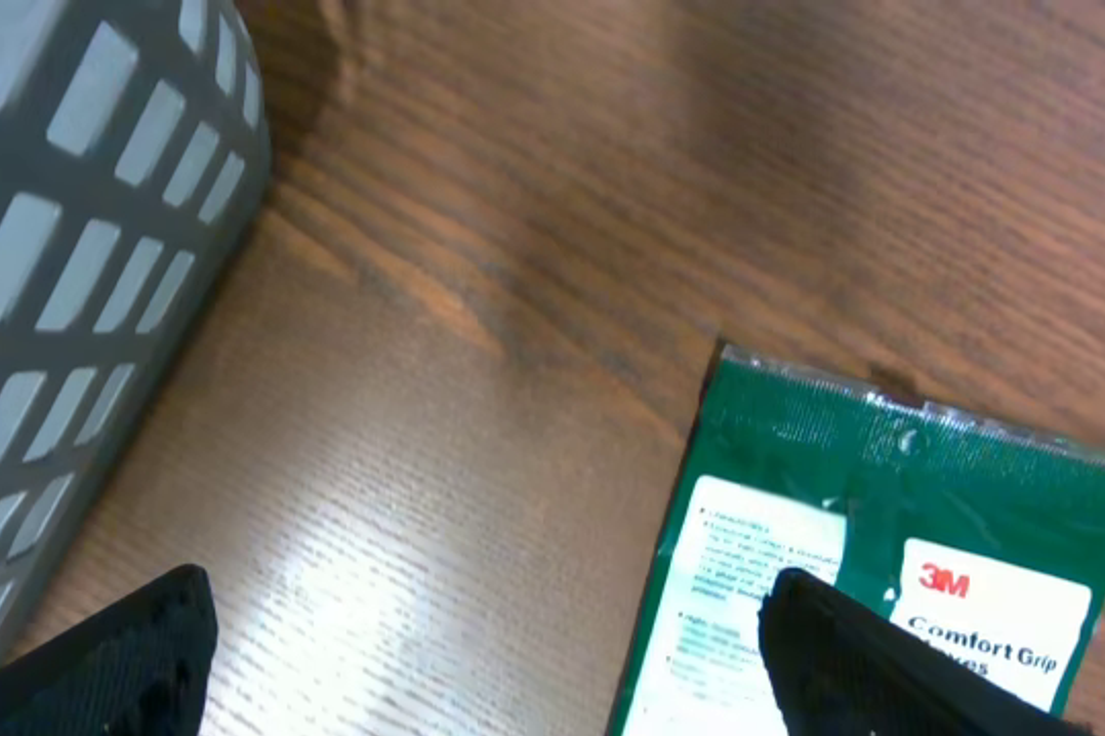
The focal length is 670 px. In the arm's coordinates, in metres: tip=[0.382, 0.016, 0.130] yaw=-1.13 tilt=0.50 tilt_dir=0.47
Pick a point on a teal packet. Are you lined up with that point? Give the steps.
Teal packet: pixel (939, 509)
Spot straight below the gripper: (485, 484)
Offset right in the picture ≈ 0.150 m
Offset up in the picture ≈ -0.004 m
Picture right, in the arm's axes = (cos(yaw), sin(yaw)) = (cos(-1.13), sin(-1.13)) = (0.427, -0.904)
Picture up, in the arm's axes = (-sin(yaw), cos(yaw)) = (0.904, 0.427)
Move = offset right × picture right + offset up × picture up = 0.150 × (0.427, -0.904) + (-0.004) × (0.904, 0.427) = (0.060, -0.137) m
Target = tip + move = (0.382, 0.016) + (0.060, -0.137) = (0.442, -0.121) m
Distance to move = √(0.060² + (-0.137)²) = 0.150 m
Lined up (within 0.02 m)? 0.150 ≥ 0.02, so no
